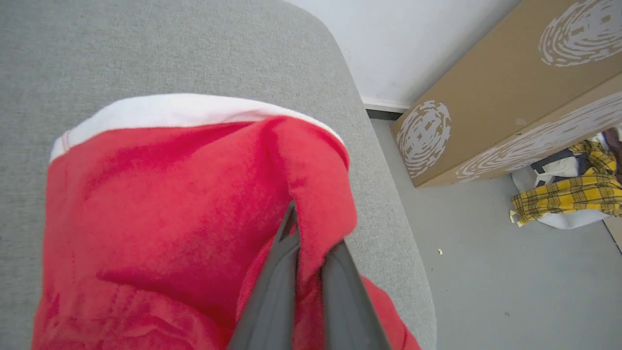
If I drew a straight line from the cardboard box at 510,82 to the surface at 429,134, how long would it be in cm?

23.0

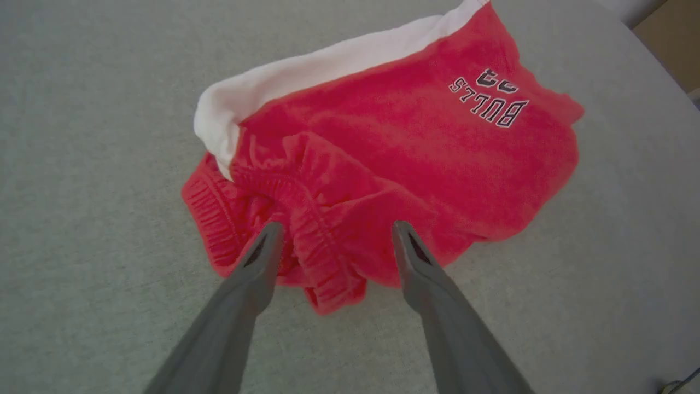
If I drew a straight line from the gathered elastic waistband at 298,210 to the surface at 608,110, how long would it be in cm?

36.3

